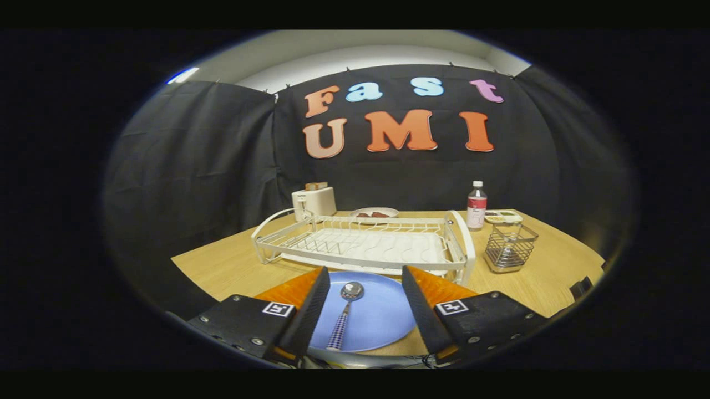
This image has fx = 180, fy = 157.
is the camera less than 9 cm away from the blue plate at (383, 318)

no

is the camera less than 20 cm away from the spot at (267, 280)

no

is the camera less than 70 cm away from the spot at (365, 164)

no

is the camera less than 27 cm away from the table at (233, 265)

no

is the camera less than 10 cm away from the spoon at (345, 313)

no

